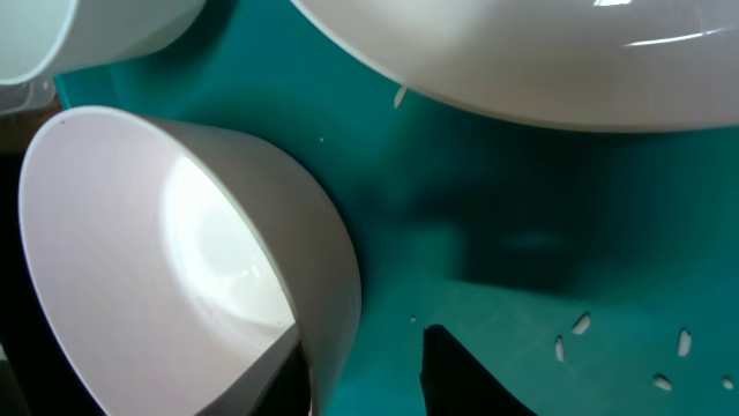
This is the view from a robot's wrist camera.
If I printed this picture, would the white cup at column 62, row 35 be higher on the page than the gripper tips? yes
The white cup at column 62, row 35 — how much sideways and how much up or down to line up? 70 mm left, 71 mm up
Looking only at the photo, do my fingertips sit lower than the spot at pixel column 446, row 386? no
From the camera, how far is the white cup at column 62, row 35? 86 mm
